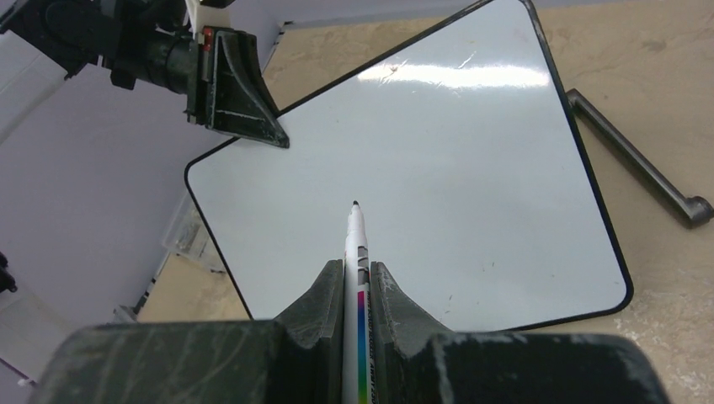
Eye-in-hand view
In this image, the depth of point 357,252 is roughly 0.138 m.
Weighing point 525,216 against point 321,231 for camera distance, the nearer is point 525,216.
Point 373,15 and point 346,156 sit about 0.455 m from each other.
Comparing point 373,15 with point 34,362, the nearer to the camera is point 34,362.
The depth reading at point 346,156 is 0.373 m.
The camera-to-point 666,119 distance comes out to 0.383 m.
